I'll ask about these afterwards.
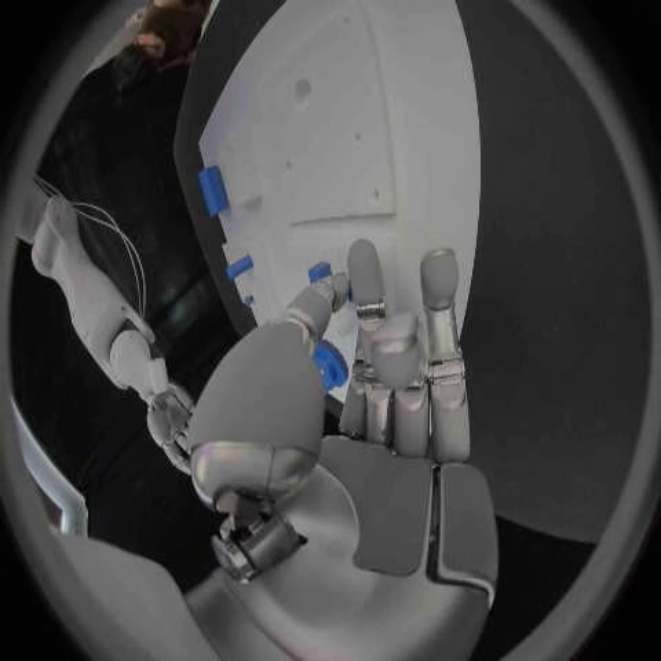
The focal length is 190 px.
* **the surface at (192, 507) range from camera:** 56 cm.
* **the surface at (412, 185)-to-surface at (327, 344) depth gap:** 12 cm.
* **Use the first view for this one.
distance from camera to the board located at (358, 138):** 9 cm.
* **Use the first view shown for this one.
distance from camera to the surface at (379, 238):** 11 cm.
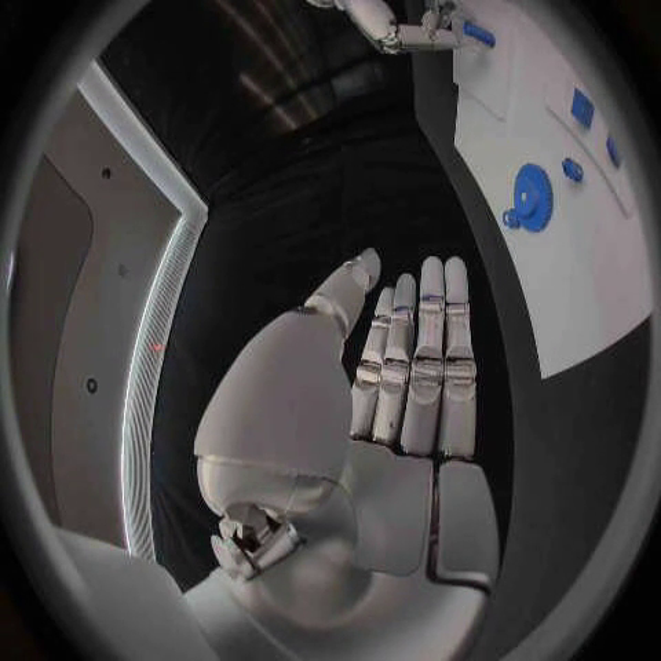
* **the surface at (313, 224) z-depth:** 93 cm.
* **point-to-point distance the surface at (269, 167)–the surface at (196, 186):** 103 cm.
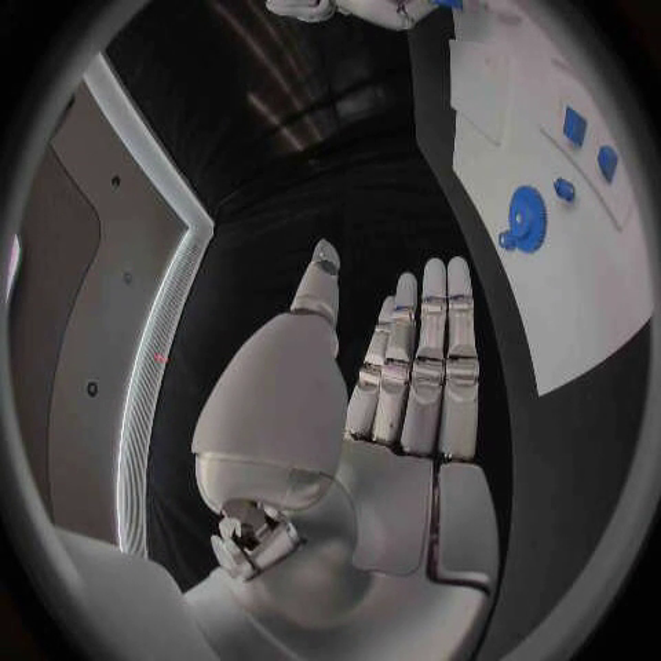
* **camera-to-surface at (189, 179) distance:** 142 cm.
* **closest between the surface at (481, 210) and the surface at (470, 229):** The surface at (481, 210).
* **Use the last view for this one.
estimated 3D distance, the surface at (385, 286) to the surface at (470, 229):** 47 cm.
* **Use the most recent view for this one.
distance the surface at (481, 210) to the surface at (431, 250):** 53 cm.
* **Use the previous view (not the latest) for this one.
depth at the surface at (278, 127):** 98 cm.
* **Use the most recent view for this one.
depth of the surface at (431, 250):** 69 cm.
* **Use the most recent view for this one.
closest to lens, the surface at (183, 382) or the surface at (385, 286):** The surface at (385, 286).
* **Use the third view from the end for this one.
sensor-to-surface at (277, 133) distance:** 12 cm.
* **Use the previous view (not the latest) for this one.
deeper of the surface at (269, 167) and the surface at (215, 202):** The surface at (215, 202).
